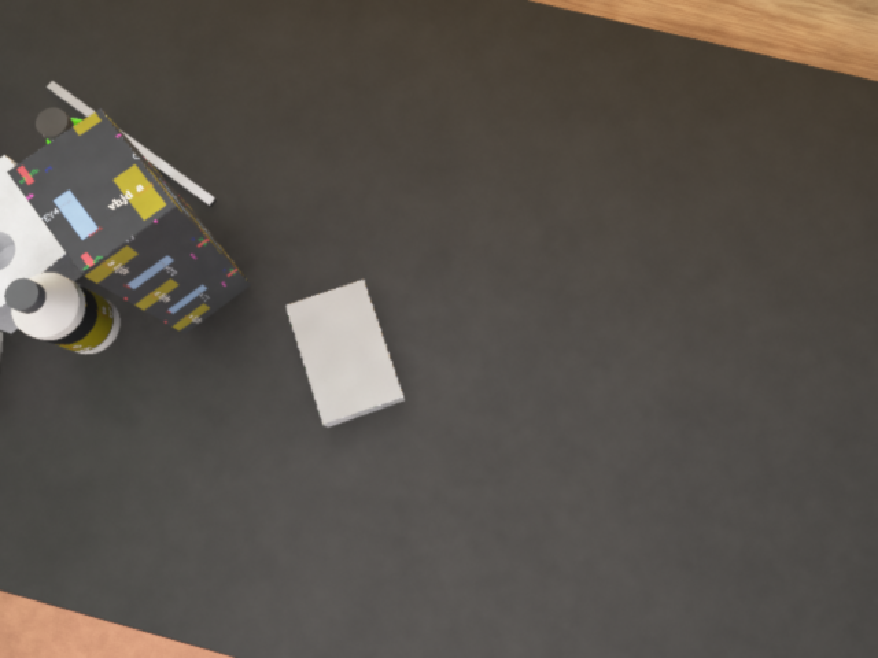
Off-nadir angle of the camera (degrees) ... 12
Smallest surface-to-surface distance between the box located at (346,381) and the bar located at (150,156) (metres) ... 0.153
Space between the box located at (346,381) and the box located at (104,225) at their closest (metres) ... 0.054
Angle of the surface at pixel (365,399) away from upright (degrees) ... 89
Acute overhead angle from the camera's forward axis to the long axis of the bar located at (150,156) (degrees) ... 54
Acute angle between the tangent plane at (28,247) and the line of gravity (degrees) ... 90
